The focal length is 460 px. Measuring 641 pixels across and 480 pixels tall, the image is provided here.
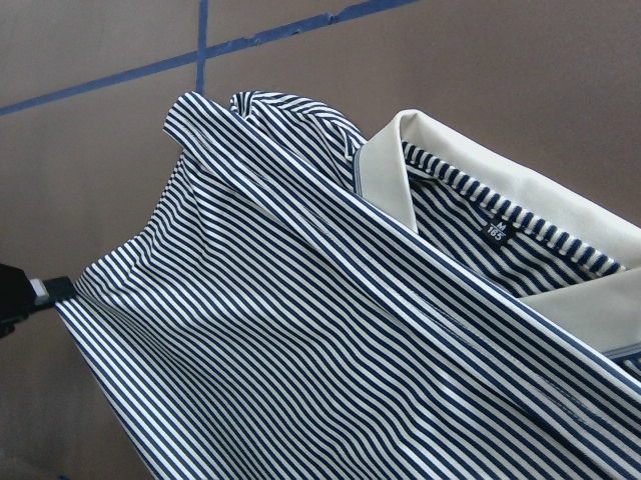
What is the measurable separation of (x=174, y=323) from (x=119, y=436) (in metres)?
0.138

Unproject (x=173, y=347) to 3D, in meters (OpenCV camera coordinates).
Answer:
(-0.113, 0.083, 0.353)

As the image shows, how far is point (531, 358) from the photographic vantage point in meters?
0.241

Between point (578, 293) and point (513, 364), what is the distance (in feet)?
0.163

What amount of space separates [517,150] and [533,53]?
0.184ft

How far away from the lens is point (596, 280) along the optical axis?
0.770 ft

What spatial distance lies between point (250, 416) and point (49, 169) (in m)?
0.353

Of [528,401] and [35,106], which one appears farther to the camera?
[35,106]

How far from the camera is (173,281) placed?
359mm

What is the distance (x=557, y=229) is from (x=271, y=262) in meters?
0.181

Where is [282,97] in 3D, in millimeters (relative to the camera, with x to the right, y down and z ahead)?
(-29, -104, 342)

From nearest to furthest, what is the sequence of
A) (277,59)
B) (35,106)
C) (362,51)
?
(362,51), (277,59), (35,106)

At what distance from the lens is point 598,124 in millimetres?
243

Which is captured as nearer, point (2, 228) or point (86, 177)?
point (86, 177)

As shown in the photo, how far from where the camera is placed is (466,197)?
0.881 feet

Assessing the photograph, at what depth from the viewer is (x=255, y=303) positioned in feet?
1.074

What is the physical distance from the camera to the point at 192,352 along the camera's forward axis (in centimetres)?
34.7

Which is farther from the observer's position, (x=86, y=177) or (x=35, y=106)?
(x=35, y=106)

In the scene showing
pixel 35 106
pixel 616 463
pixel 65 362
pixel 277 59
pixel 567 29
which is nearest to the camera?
pixel 616 463

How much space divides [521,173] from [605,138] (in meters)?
0.044

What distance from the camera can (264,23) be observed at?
0.359m

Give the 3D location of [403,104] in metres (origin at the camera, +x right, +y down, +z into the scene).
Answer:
(0.052, -0.087, 0.299)

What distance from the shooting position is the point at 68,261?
462mm
